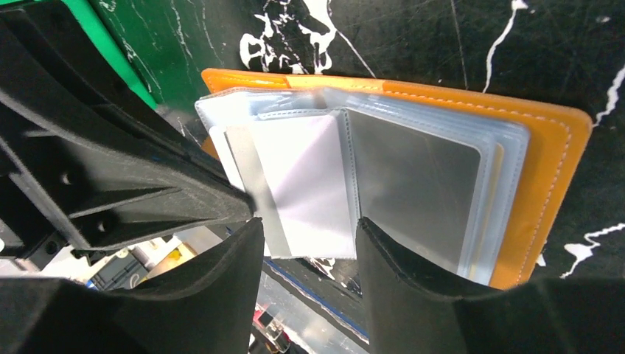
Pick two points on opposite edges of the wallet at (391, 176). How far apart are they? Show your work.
Actual span: about 12.6 cm
Edges: (217, 152), (561, 200)
Span in pixels = sqrt((561 - 217)^2 + (200 - 152)^2) = 347 px
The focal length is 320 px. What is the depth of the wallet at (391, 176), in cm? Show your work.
Distance = focal length * actual span / span in pixels = 320 * 12.6 / 347 = 11.6 cm
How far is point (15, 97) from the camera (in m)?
0.11
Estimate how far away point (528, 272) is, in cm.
11.7
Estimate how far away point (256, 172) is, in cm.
14.6
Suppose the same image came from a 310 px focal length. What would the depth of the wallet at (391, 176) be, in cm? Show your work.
Distance = focal length * actual span / span in pixels = 310 * 12.6 / 347 = 11.3 cm
